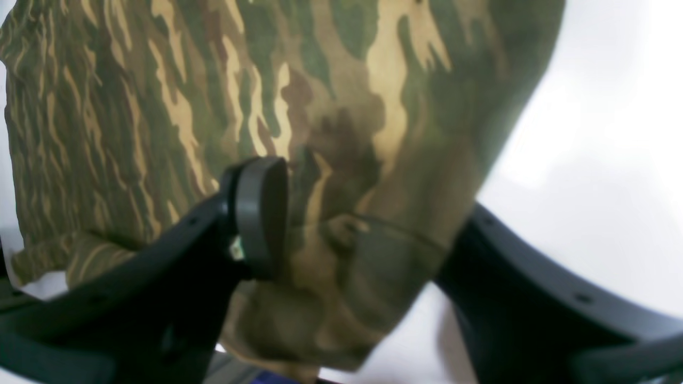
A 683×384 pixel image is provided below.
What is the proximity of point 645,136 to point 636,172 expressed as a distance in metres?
0.010

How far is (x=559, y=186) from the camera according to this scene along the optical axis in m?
0.095

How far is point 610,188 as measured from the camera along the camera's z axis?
88 mm

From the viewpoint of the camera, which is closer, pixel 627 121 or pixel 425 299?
pixel 627 121

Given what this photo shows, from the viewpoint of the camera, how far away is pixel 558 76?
0.091 metres

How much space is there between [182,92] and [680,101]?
222 millimetres

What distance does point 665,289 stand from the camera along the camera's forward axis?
0.277 ft

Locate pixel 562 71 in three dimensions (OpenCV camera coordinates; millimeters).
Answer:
(69, -38, 91)

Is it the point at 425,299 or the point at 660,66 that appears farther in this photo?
the point at 425,299

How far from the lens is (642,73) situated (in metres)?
0.082

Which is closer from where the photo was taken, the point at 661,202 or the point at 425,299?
the point at 661,202

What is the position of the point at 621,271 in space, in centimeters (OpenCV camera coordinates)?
(8.6, 2.5, 8.9)

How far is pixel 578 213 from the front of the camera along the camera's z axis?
9.3 cm

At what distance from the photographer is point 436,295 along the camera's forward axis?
4.74 inches

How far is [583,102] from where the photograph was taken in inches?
3.50

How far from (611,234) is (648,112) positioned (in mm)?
37

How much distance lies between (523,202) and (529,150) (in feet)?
0.059

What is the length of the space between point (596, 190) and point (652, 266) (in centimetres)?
2.7

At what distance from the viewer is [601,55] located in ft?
0.280

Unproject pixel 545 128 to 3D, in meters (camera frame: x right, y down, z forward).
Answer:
(0.066, -0.021, 0.095)
